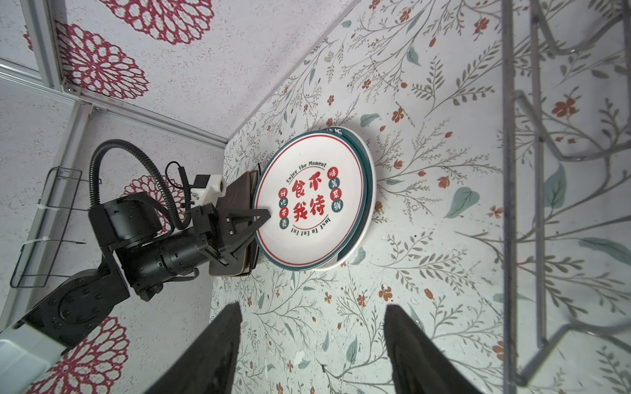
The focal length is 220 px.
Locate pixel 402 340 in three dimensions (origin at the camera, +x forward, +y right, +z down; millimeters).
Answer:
(77, 30, 46)

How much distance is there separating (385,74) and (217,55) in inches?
16.25

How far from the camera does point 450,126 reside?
23.0 centimetres

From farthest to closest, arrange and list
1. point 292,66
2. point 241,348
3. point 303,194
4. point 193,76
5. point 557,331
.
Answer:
point 193,76
point 292,66
point 241,348
point 303,194
point 557,331

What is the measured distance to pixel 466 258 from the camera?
0.663 feet

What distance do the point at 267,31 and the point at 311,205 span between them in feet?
1.226

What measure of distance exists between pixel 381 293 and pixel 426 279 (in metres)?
0.055

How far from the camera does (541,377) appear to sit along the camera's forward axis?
0.159 meters

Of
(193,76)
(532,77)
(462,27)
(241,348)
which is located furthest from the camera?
(193,76)

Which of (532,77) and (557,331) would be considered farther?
(532,77)

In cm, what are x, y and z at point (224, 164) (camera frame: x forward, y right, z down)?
(74.7, -31.1, -10.5)

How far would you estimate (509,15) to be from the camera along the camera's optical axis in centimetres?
20.3

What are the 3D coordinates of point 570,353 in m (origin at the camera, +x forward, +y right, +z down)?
(0.152, 0.171, 0.098)

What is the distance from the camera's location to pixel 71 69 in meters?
0.518

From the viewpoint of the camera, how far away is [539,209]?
172 millimetres

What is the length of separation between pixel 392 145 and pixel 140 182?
2.311 ft

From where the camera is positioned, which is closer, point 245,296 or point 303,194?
point 303,194

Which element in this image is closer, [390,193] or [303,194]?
[390,193]

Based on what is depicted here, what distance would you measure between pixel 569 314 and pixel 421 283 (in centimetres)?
9.9

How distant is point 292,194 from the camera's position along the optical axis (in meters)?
0.376

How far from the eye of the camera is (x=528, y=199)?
0.178m

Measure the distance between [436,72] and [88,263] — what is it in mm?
780

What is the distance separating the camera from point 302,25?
0.453 m
